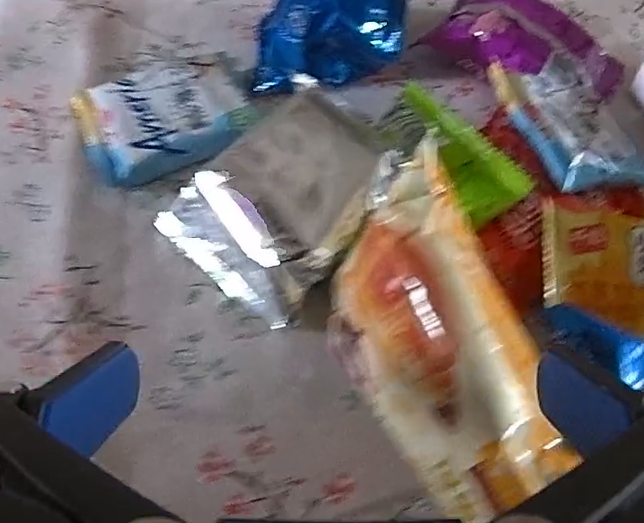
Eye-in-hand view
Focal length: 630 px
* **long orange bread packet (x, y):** x=431, y=319
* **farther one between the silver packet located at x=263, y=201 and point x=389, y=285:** The silver packet located at x=263, y=201.
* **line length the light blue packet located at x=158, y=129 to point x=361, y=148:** 99 mm.
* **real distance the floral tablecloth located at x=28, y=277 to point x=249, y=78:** 146 mm.
